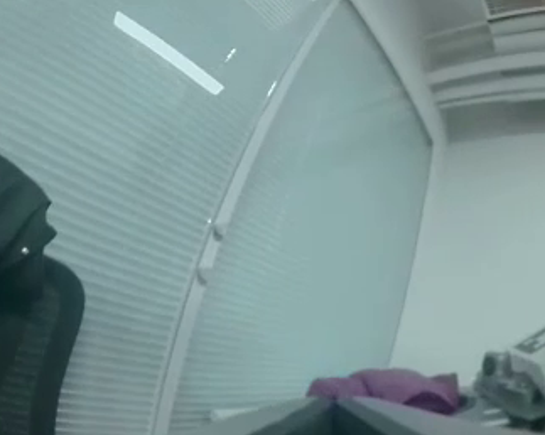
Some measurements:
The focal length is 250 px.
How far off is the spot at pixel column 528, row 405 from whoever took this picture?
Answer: The camera is 80 mm from the spot at pixel column 528, row 405.
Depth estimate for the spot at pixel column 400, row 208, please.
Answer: Looks like 1223 mm.
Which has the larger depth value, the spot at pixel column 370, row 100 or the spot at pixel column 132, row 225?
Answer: The spot at pixel column 370, row 100 sits farther back.
